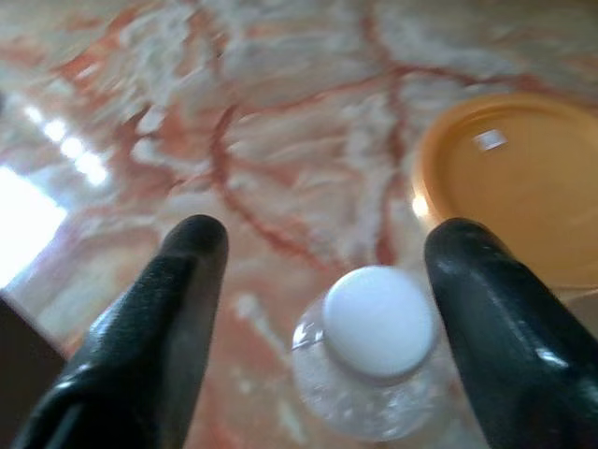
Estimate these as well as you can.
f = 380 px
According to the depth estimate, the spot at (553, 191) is 0.212 m from the camera.
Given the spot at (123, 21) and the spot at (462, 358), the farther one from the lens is the spot at (123, 21).
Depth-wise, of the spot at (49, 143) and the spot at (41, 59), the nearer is the spot at (49, 143).
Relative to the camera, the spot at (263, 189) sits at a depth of 0.289 m.
